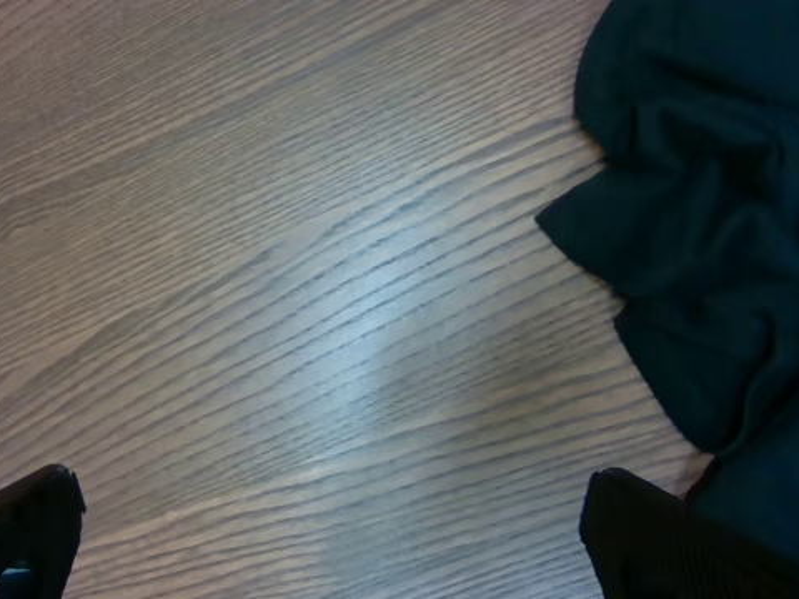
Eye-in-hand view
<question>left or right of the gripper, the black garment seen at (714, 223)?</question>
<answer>right</answer>
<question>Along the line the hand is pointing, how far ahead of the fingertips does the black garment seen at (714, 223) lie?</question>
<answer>16.5 centimeters</answer>
